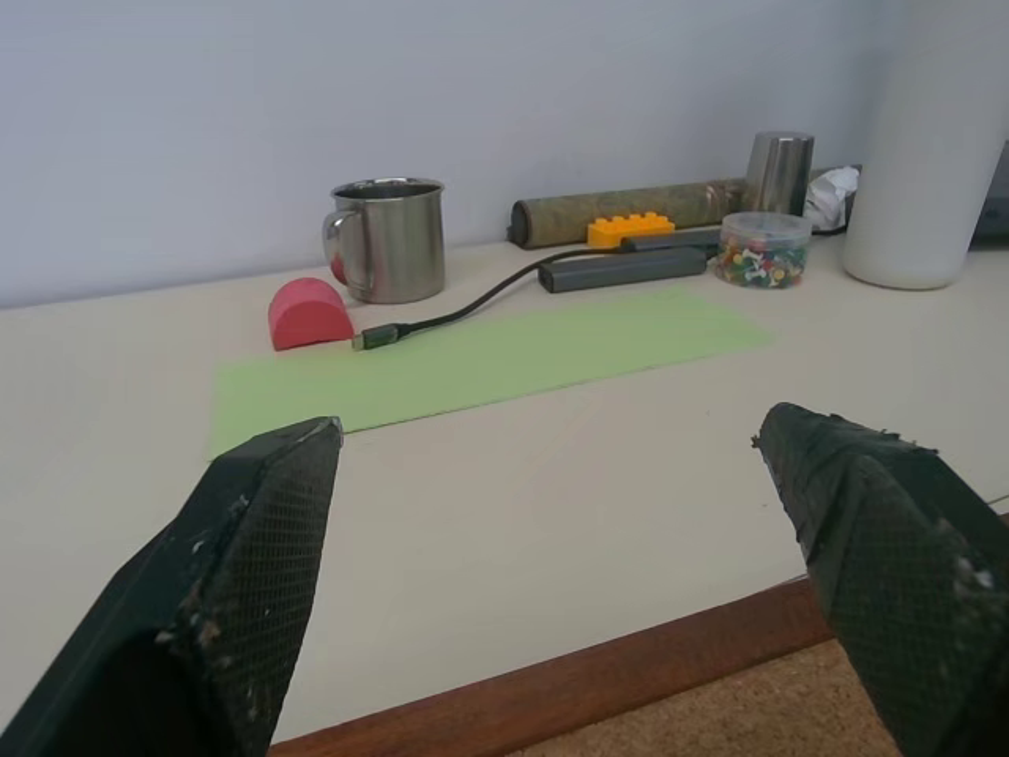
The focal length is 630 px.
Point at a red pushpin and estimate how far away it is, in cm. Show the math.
Pixel: (306, 308)
Endpoints: (268, 318), (344, 305)
Apparent size = √((344 − 268)² + (318 − 305)²) = 77 px
Actual size ≈ 4.7 cm
Distance = focal length × actual size ÷ apparent size = 630 × 4.7 ÷ 77 = 38.5 cm
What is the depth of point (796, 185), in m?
0.56
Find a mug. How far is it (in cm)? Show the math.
Pixel: (383, 243)
Endpoints: (323, 241), (442, 241)
Apparent size = 442 − 323 = 119 px
Actual size ≈ 8.4 cm
Distance = focal length × actual size ÷ apparent size = 630 × 8.4 ÷ 119 = 44.5 cm
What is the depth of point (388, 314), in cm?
43.7
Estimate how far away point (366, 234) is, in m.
0.42
